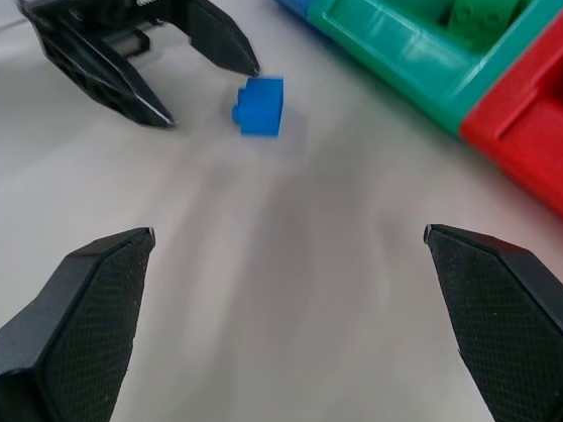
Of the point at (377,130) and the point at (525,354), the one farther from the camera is the point at (377,130).
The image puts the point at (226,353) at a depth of 5.4 inches.
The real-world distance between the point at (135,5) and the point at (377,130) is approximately 6.0 inches.
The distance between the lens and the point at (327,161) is 7.9 inches.
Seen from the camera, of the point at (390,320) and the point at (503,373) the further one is the point at (390,320).
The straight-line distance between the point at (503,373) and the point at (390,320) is 2.9 inches.
